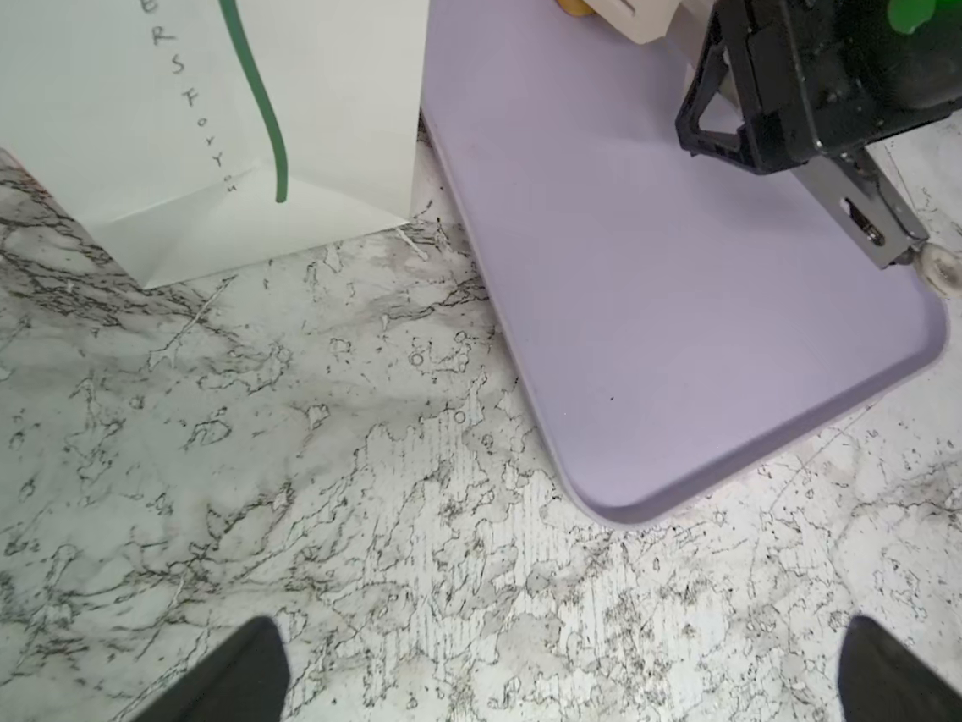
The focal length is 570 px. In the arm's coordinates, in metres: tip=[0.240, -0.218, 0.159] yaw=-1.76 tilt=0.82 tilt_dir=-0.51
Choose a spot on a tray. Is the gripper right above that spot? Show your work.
Tray: at (686, 331)
Where the gripper would land: (430, 571)
Offset right in the picture ≈ 0.125 m
Offset up in the picture ≈ 0.106 m
Picture right, in the arm's axes = (cos(yaw), sin(yaw)) = (cos(-1.76), sin(-1.76)) = (-0.188, -0.982)
Picture up, in the arm's axes = (-sin(yaw), cos(yaw)) = (0.982, -0.188)
Move = offset right × picture right + offset up × picture up = 0.125 × (-0.188, -0.982) + 0.106 × (0.982, -0.188) = (0.081, -0.143) m
Target = tip + move = (0.240, -0.218) + (0.081, -0.143) = (0.321, -0.361) m
Distance to move = √(0.081² + (-0.143)²) = 0.164 m
Lined up (within 0.02 m)? 0.164 ≥ 0.02, so no
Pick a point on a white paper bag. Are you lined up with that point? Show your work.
White paper bag: at (73, 26)
Where the gripper would land: (430, 571)
Offset right in the picture ≈ -0.101 m
Offset up in the picture ≈ 0.116 m
Picture right, in the arm's axes = (cos(yaw), sin(yaw)) = (cos(-1.76), sin(-1.76)) = (-0.188, -0.982)
Picture up, in the arm's axes = (-sin(yaw), cos(yaw)) = (0.982, -0.188)
Move = offset right × picture right + offset up × picture up = -0.101 × (-0.188, -0.982) + 0.116 × (0.982, -0.188) = (0.133, 0.077) m
Target = tip + move = (0.240, -0.218) + (0.133, 0.077) = (0.373, -0.141) m
Distance to move = √(0.133² + 0.077²) = 0.154 m
Lined up (within 0.02 m)? 0.154 ≥ 0.02, so no
